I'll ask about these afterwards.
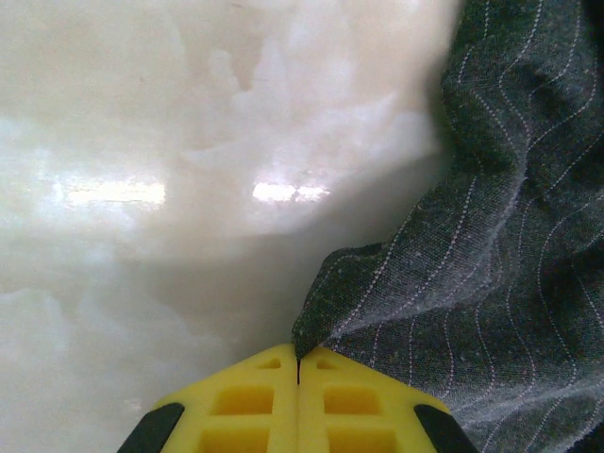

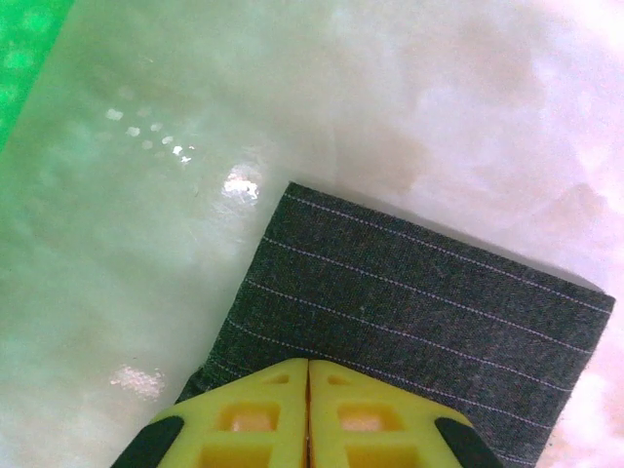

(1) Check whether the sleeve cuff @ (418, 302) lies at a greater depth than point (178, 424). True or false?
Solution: True
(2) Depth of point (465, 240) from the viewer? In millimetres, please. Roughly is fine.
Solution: 99 millimetres, roughly.
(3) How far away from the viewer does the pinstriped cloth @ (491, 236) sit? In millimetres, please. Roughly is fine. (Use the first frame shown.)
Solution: I'd estimate 98 millimetres.
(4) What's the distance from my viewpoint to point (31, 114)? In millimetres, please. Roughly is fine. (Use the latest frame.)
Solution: Its depth is about 90 millimetres.
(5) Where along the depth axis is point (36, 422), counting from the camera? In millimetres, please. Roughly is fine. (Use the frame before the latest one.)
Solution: Maybe 103 millimetres.
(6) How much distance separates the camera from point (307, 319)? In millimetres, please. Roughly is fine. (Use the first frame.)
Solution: I'd estimate 95 millimetres.
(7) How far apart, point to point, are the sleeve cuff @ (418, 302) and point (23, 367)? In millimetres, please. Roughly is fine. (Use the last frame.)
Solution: About 109 millimetres.
